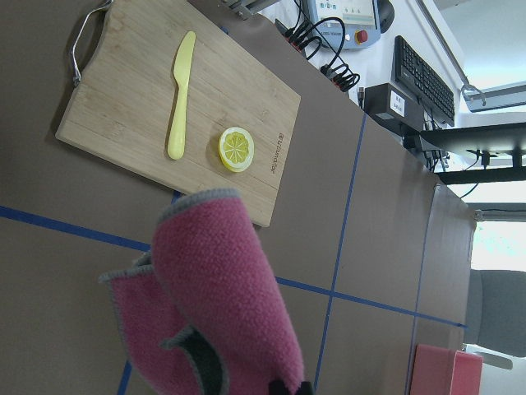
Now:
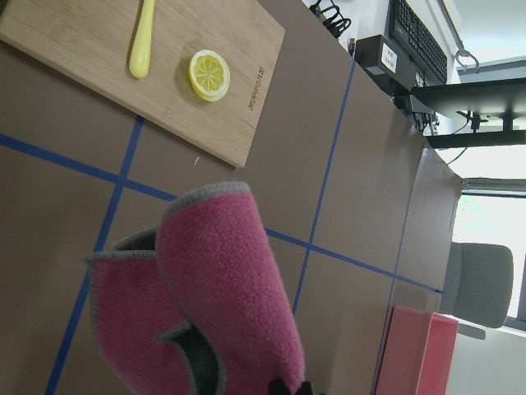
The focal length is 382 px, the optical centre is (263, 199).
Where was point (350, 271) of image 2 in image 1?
[372, 313]
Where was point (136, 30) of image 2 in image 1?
[173, 117]
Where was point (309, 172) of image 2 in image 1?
[328, 222]
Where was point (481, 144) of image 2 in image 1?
[492, 180]
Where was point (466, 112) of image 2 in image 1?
[475, 150]
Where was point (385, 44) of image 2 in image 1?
[392, 91]
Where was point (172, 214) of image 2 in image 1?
moved
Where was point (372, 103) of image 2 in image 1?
[384, 150]
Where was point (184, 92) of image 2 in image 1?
[214, 166]
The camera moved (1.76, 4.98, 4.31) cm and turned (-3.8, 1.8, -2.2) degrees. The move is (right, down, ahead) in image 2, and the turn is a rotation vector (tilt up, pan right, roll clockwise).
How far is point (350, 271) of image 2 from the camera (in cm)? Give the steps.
Match in image 1: (372, 313)
Lens distortion: small
Without the rotation = (372, 313) rotated by (3.8, -1.8, 2.2) degrees = (354, 289)
Shift in y = 289 - 271 = 18 px
Pixels from centre = 289 - 199 = 90 px
Depth = (focal length * move down - pixels from centre * move ahead) / shift = (382 * 4.98 - 90 * 4.31) / 18 = (1902.36 - 387.9) / 18 = 1514.46 / 18 = 84.1 cm
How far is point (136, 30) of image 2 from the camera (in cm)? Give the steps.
Match in image 1: (173, 117)
Lens distortion: small
Without the rotation = (173, 117) rotated by (3.8, -1.8, 2.2) degrees = (162, 86)
Shift in y = 86 - 30 = 56 px
Pixels from centre = 86 - 199 = -113 px
Depth = (focal length * move down - pixels from centre * move ahead) / shift = (382 * 4.98 - (-113) * 4.31) / 56 = (1902.36 - (-487.03)) / 56 = 2389.39 / 56 = 42.7 cm
